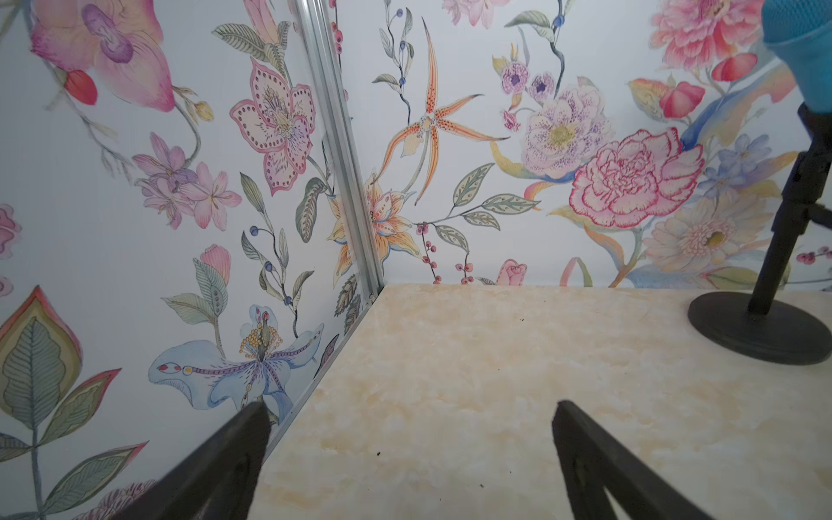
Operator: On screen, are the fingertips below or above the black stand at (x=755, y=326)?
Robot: below
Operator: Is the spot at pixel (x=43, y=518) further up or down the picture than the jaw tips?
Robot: down
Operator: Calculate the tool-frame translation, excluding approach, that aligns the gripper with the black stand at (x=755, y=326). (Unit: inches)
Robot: right by 15.2 inches, down by 5.0 inches
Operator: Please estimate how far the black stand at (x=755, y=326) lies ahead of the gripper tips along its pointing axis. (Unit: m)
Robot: 0.194 meters
